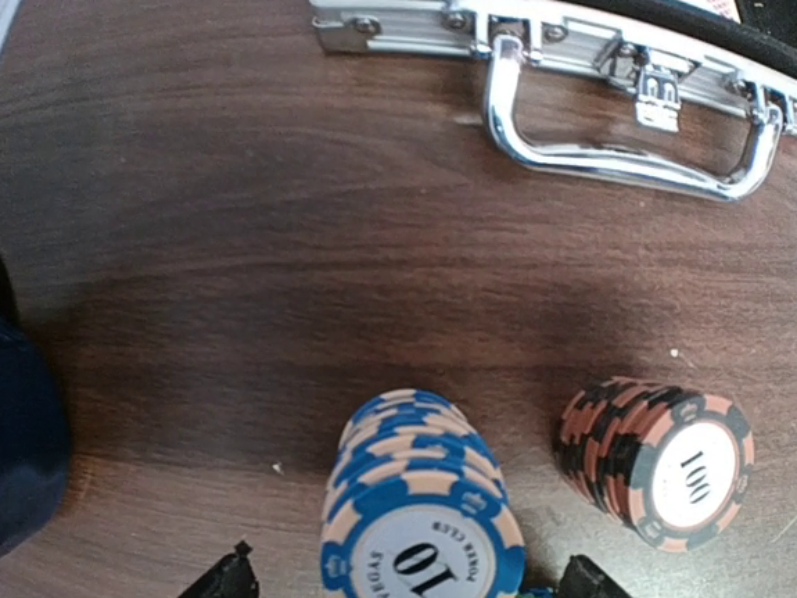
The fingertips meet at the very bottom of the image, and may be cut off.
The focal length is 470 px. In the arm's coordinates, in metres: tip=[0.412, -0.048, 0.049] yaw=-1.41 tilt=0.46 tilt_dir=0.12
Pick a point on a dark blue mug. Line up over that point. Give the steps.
Dark blue mug: at (7, 433)
Going straight down, the gripper lands at: (405, 584)
Gap right in the image: about -0.111 m
Gap up in the image: about 0.028 m
Image right, in the arm's axes = (cos(yaw), sin(yaw)) = (cos(-1.41), sin(-1.41)) = (0.160, -0.987)
Image up, in the arm's axes = (-sin(yaw), cos(yaw)) = (0.987, 0.160)
Move = gap right * image right + gap up * image up = -0.111 * (0.160, -0.987) + 0.028 * (0.987, 0.160) = (0.010, 0.114) m
Goal = tip + move = (0.412, -0.048) + (0.010, 0.114) = (0.422, 0.066) m
Length of the move = sqrt(0.010^2 + 0.114^2) = 0.114 m
Lined up already (within 0.02 m)? 0.114 >= 0.02, so no
